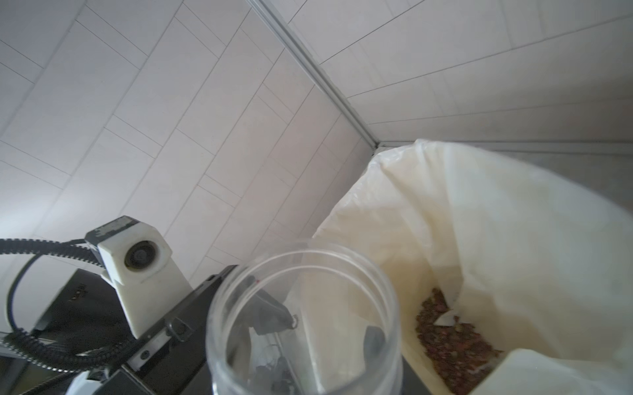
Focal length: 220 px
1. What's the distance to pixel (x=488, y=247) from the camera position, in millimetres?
238 mm
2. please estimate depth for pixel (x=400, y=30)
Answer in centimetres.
43.2 cm
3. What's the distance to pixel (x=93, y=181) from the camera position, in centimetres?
56.4 cm
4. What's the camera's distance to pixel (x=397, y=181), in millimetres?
288 mm
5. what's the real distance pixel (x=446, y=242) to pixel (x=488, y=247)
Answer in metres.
0.084 m
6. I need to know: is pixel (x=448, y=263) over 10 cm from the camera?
Yes
